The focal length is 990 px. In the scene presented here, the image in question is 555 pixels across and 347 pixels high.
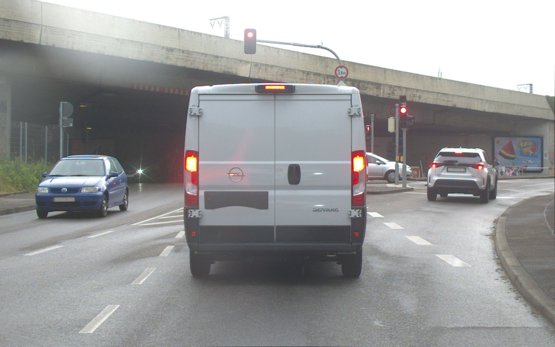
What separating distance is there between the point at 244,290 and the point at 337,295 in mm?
1049

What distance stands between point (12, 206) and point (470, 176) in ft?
41.3

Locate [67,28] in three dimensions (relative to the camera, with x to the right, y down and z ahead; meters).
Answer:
(-8.57, -5.78, 40.74)

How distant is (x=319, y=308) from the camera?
922cm

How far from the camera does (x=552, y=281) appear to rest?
10.5 m

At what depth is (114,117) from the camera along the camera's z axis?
6961cm

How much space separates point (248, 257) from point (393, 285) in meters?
1.76

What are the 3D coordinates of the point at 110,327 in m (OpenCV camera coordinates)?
(-1.36, 1.29, 8.19)

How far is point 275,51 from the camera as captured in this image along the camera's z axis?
5052cm

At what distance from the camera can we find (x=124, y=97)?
54.7 meters

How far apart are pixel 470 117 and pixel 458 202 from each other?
44.5 meters

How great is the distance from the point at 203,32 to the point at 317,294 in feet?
123

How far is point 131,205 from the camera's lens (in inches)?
1031

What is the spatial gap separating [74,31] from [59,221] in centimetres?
2193

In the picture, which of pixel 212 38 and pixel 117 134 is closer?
pixel 212 38

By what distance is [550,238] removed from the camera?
51.0ft

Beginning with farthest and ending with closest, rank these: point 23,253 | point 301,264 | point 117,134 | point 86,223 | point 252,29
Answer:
point 117,134
point 252,29
point 86,223
point 23,253
point 301,264

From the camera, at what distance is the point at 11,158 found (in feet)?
120

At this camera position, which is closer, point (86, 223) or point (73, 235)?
point (73, 235)

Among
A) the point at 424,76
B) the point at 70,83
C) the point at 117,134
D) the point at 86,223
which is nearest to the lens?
the point at 86,223

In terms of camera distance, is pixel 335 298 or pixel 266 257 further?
pixel 266 257

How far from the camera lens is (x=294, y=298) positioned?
32.5 ft

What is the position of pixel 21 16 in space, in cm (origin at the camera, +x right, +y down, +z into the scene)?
(-1002, -599, 3902)
